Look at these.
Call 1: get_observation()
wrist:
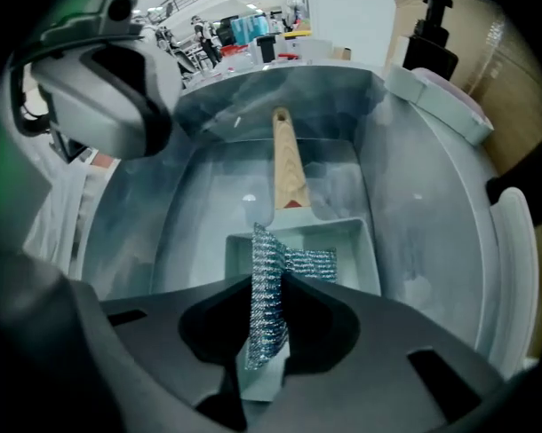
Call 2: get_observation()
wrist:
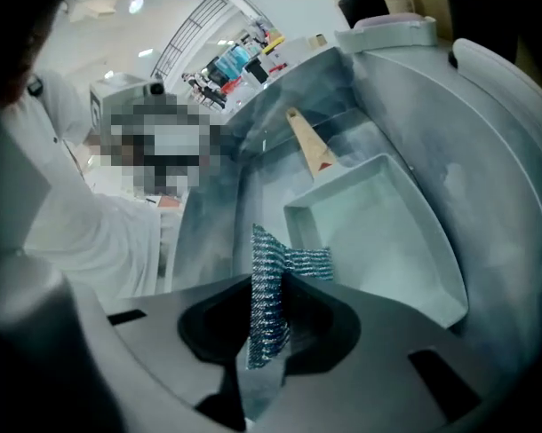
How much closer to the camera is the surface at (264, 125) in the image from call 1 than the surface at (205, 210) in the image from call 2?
4.4 centimetres
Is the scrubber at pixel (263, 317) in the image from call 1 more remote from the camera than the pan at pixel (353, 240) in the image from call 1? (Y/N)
N
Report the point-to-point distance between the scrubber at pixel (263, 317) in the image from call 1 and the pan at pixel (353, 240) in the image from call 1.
13.8 centimetres
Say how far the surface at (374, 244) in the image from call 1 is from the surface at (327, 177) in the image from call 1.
12.3 centimetres
